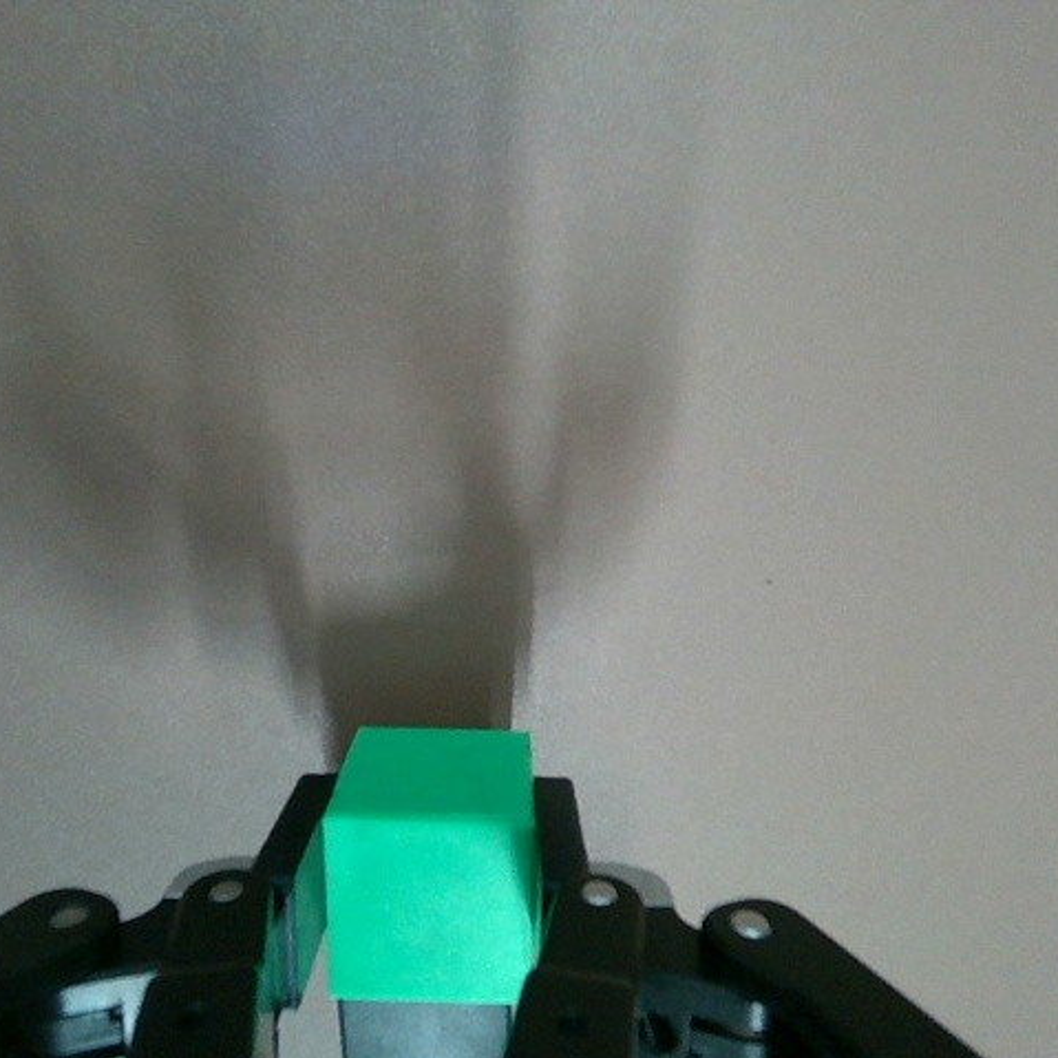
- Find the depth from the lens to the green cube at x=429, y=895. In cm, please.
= 12.8
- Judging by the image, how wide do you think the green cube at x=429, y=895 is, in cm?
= 3.2
